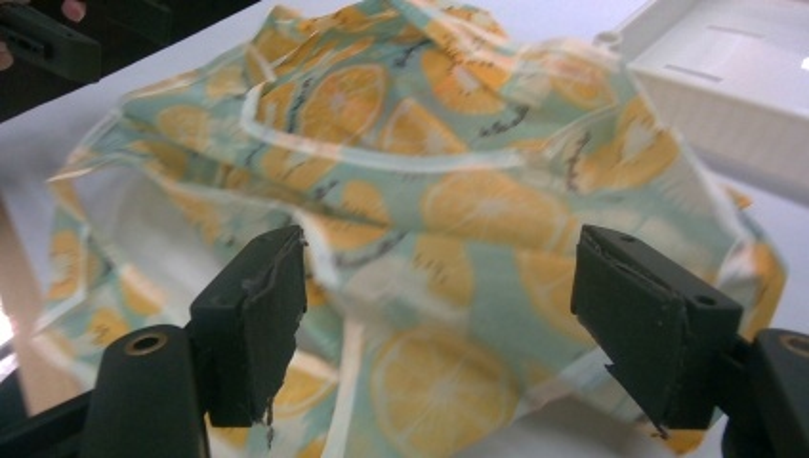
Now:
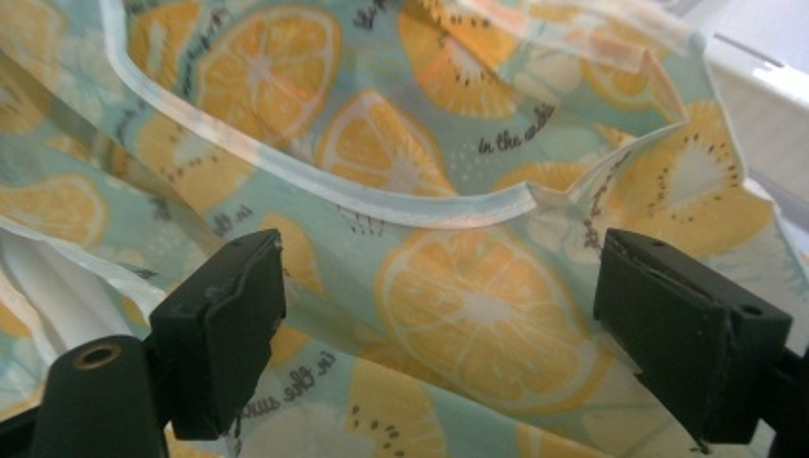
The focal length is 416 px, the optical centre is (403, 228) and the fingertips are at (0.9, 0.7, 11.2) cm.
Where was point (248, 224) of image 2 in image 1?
[336, 189]
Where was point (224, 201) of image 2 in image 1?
[320, 180]
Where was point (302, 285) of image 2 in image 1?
[375, 217]
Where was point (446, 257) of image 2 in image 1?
[466, 185]
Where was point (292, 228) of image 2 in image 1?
[364, 185]
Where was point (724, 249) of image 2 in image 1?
[658, 177]
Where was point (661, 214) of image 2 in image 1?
[615, 165]
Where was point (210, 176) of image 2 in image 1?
[310, 169]
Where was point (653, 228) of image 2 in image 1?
[611, 175]
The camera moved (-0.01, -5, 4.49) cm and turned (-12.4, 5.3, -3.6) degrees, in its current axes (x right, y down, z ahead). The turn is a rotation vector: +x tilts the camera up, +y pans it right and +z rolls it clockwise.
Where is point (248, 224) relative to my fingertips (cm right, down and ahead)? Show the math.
Same point in image 1: (336, 189)
Lens distortion: small
With the camera's turn undone = (336, 189) rotated by (12.4, -5.3, 3.6) degrees = (297, 87)
Shift in y = 87 - 224 = -137 px
Pixels from centre = 87 - 228 = -141 px
Depth = (focal length * move down - pixels from centre * move ahead) / shift = (416 * (-5) - (-141) * 4.49) / (-137) = (-2080 - (-633.09)) / (-137) = -1446.91 / (-137) = 10.6 cm
Right of the camera = (x - centre x) * depth / focal length = (248 - 403) * 10.6 / 416 = -3.9 cm
Down from the camera = (y - centre y) * depth / focal length = (224 - 228) * 10.6 / 416 = -0.1 cm
From the fingertips = (right, down, depth) - fingertips = (-3.9, -0.1, 10.6) - (0.9, 0.7, 11.2) = (-4.8, -0.8, -0.6) cm
Is that point where the fingertips would close? maybe
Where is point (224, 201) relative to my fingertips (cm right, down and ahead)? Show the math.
Same point in image 1: (320, 180)
Lens distortion: small
With the camera's turn undone = (320, 180) rotated by (12.4, -5.3, 3.6) degrees = (280, 76)
Shift in y = 76 - 201 = -125 px
Pixels from centre = 76 - 228 = -152 px
Depth = (focal length * move down - pixels from centre * move ahead) / shift = (416 * (-5) - (-152) * 4.49) / (-125) = (-2080 - (-682.48)) / (-125) = -1397.52 / (-125) = 11.2 cm
Right of the camera = (x - centre x) * depth / focal length = (224 - 403) * 11.2 / 416 = -4.8 cm
Down from the camera = (y - centre y) * depth / focal length = (201 - 228) * 11.2 / 416 = -0.7 cm
From the fingertips = (right, down, depth) - fingertips = (-4.8, -0.7, 11.2) - (0.9, 0.7, 11.2) = (-5.7, -1.4, 0.0) cm
Is that point where the fingertips would close? no
